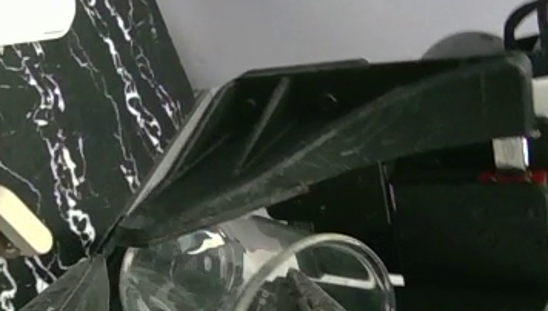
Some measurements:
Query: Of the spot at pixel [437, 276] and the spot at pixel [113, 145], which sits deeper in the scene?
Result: The spot at pixel [113, 145].
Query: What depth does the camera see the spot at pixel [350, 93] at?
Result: About 8.6 in.
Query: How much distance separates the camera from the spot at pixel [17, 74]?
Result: About 21.5 in.
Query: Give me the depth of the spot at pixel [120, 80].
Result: About 27.0 in.
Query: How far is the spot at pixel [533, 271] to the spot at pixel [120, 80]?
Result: About 21.1 in.
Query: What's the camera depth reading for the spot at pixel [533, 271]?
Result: About 8.7 in.
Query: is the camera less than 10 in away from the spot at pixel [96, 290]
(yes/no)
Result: Yes.
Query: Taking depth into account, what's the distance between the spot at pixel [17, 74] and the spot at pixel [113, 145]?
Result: About 5.5 in.
